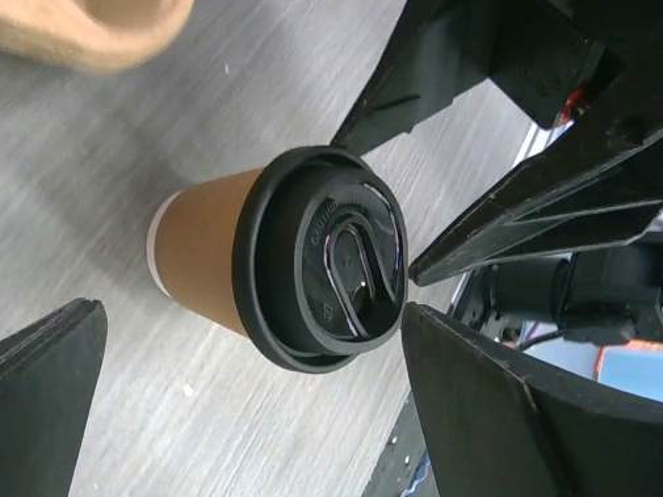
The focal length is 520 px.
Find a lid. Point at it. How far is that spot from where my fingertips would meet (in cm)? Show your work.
Where the fingertips would meet: pixel (252, 311), depth ~ 14.9 cm
Lid: pixel (322, 251), depth ~ 18.1 cm
Forward = object depth - fingertip depth = 18.1 - 14.9 = 3.2 cm
Right of the fingertips ~ 2.4 cm
Down from the fingertips ~ -1.7 cm
Straight-line distance = sqrt(forward**2 + right**2 + down**2) = sqrt(3.2**2 + 2.4**2 + (-1.7)**2) = 4.3 cm
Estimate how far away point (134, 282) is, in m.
0.249
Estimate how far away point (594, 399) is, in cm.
7.7
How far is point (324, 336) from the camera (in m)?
0.181
